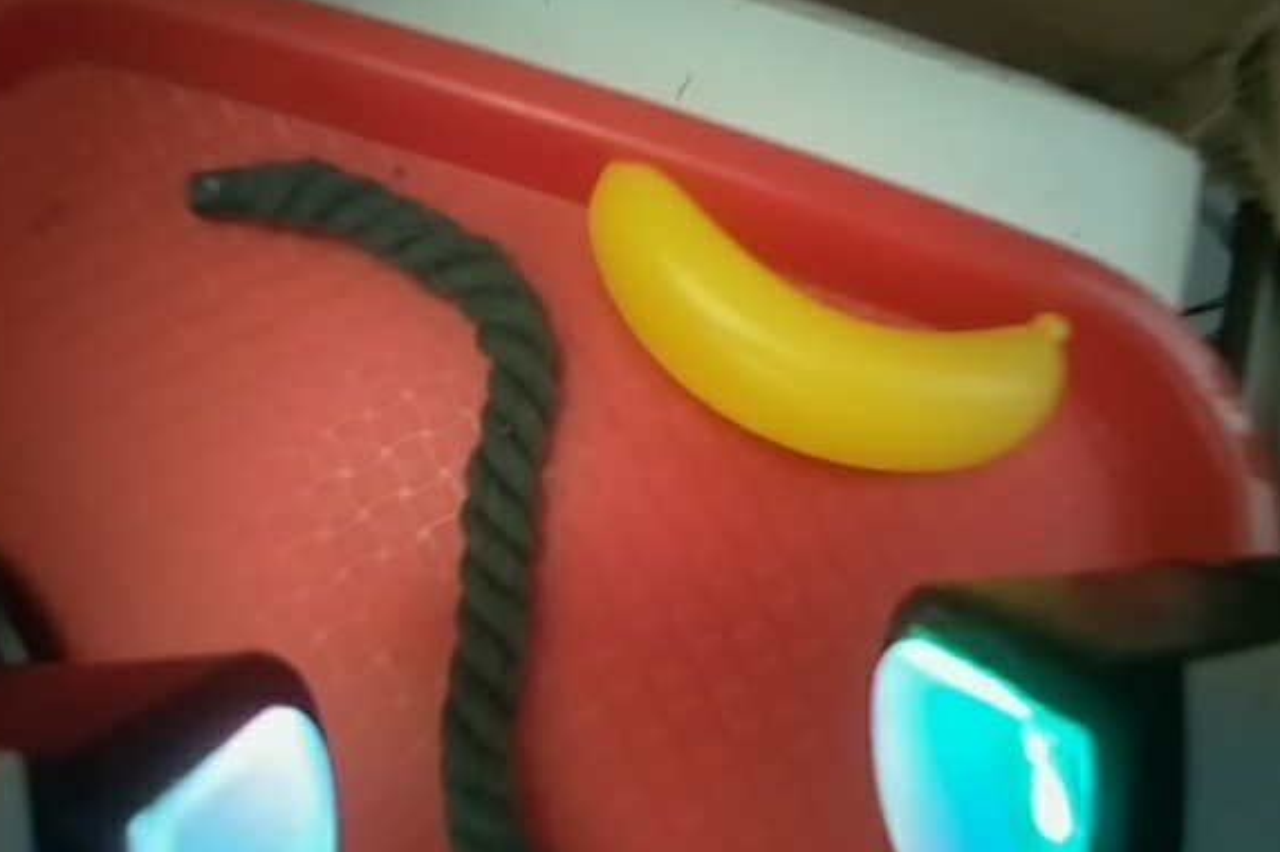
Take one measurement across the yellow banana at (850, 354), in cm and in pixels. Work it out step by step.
Real size ≈ 8.2 cm
Opposite edges: (599, 263), (1039, 423)
Apparent size = √((1039 − 599)² + (423 − 263)²) = 468 px
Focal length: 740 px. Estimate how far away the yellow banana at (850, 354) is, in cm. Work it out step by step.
Depth = focal length × real size ÷ apparent size = 740 × 8.2 ÷ 468 = 13.0 cm
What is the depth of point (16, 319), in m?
0.14
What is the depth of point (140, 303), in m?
0.14
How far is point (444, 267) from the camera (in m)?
0.13
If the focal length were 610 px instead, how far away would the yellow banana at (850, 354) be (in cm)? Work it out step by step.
Depth = focal length × real size ÷ apparent size = 610 × 8.2 ÷ 468 = 10.7 cm
